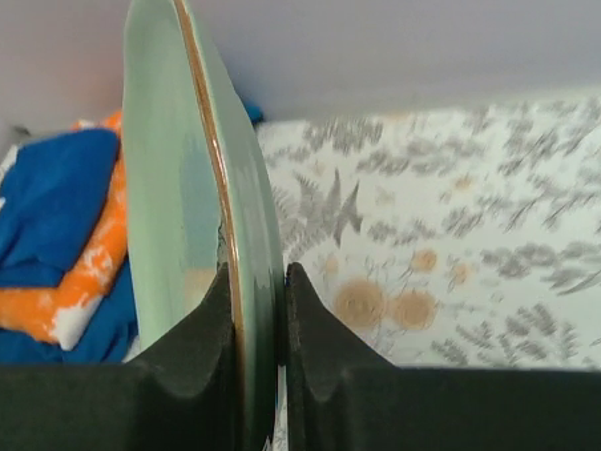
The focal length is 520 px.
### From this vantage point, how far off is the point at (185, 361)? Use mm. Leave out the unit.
80

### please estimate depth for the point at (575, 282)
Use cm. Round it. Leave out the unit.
34

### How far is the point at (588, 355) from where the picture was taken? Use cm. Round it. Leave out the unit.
32

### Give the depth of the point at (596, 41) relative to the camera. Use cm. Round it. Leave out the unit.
37

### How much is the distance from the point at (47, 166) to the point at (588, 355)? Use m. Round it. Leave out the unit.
0.48

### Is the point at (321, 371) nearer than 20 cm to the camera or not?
yes

